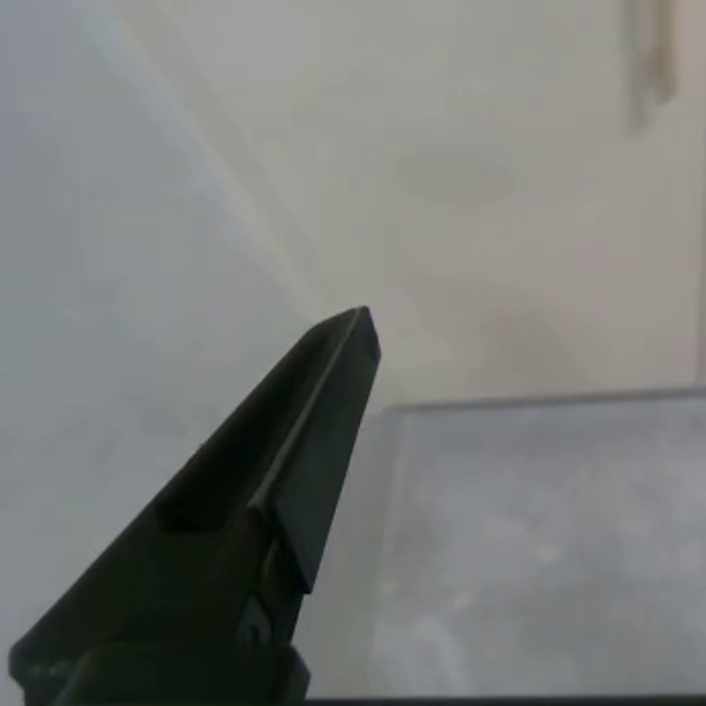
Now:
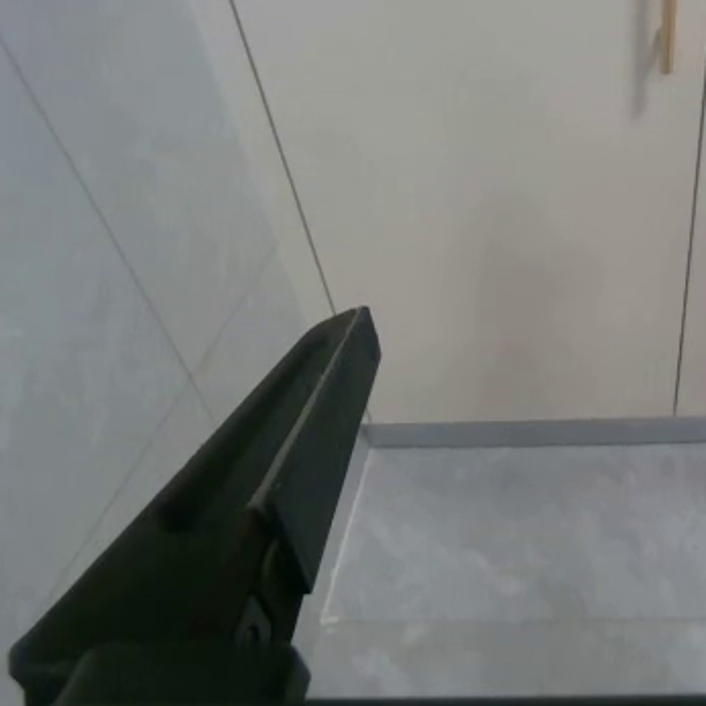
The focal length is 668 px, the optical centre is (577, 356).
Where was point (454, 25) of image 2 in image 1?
[420, 55]
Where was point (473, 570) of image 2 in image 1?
[511, 537]
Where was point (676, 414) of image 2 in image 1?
[705, 382]
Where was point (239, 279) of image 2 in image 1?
[243, 324]
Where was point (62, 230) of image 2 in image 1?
[49, 374]
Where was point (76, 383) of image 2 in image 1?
[99, 508]
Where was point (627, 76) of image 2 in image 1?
[623, 90]
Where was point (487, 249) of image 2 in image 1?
[491, 259]
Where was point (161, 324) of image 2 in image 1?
[171, 410]
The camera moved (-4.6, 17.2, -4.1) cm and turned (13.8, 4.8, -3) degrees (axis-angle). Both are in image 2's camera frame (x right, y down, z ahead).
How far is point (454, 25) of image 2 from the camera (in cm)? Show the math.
In image 1: (420, 55)
Lens distortion: small
Corrected for the turn = (420, 55) rotated by (-13.8, -4.8, 3) degrees = (385, 220)
Parallax in y = 220 - 25 = 195 px
Pixels from centre = 220 - 356 = -136 px
Depth = (focal length * move down - pixels from centre * move ahead) / parallax = (668 * 17.2 - (-136) * (-4.1)) / 195 = (11489.6 - 557.6) / 195 = 10932 / 195 = 56.1 cm
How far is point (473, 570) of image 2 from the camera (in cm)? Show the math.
In image 1: (511, 537)
Lens distortion: small
Corrected for the turn = (511, 537) rotated by (-13.8, -4.8, 3) degrees = (429, 724)
Parallax in y = 724 - 570 = 154 px
Pixels from centre = 724 - 356 = 368 px
Depth = (focal length * move down - pixels from centre * move ahead) / parallax = (668 * 17.2 - 368 * (-4.1)) / 154 = (11489.6 - (-1508.8)) / 154 = 12998.4 / 154 = 84.4 cm
